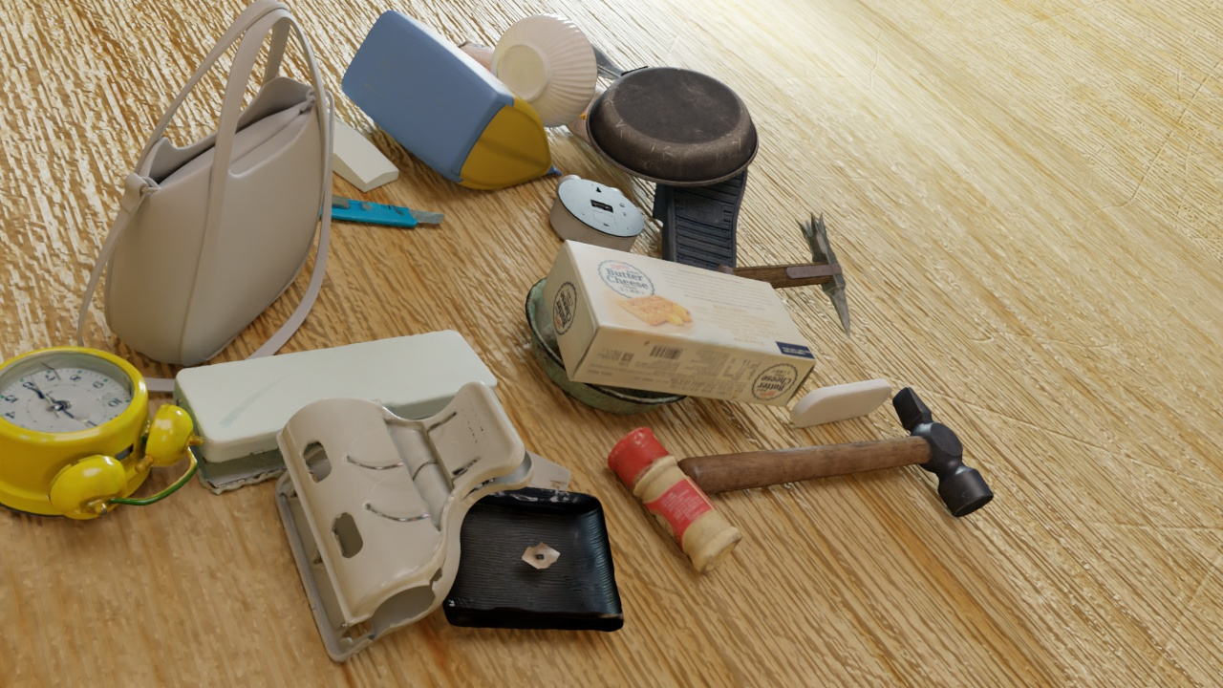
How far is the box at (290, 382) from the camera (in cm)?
56.7
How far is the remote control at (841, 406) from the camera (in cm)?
82.4
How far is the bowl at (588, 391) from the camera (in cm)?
73.1
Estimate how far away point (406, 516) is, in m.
0.419
